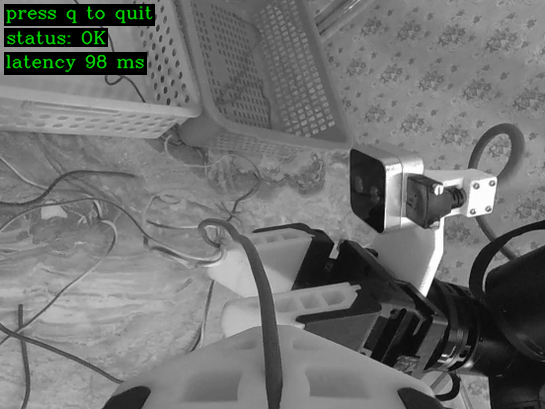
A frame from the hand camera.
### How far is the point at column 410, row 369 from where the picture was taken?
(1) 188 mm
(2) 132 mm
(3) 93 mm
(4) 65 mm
1

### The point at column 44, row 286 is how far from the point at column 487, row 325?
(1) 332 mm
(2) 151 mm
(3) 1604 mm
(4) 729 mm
1

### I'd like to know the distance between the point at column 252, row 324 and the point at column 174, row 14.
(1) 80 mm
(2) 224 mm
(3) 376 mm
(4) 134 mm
3

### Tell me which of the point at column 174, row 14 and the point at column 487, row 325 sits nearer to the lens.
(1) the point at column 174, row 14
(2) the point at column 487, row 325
2

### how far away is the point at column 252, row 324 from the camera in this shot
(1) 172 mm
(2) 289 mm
1

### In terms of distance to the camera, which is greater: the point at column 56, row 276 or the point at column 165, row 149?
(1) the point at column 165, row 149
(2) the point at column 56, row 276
1

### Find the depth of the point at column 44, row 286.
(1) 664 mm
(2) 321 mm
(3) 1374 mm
2

